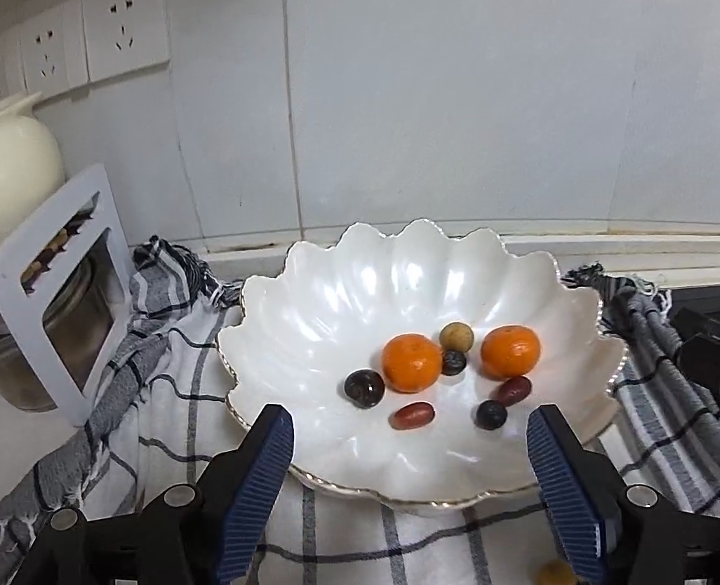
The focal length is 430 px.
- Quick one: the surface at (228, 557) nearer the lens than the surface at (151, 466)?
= yes
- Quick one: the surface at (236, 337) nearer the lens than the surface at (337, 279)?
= yes
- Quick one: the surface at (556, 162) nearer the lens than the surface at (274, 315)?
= no
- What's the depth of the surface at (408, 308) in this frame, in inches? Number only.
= 15.5
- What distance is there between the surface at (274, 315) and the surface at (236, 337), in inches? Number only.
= 1.9
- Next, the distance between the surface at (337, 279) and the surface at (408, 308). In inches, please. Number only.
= 2.8
